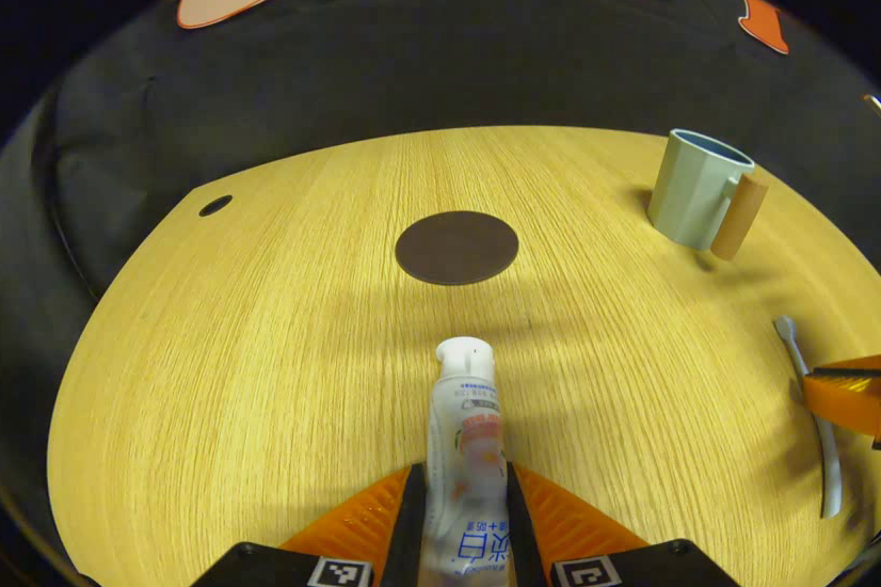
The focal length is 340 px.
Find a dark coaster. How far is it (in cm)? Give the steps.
Pixel: (460, 244)
Edge pixels: (396, 248), (517, 248)
Size in the image = 517 - 396 = 121 px
Real size ≈ 8.8 cm
Depth = focal length · real size / size in the image = 340 · 8.8 / 121 = 24.7 cm
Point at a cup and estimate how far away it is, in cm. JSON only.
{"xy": [706, 183], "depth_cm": 17.5}
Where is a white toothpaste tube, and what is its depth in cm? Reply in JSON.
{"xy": [465, 551], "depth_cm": 10.4}
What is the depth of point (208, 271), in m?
0.245
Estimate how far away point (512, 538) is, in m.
0.094
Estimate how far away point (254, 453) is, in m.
0.149
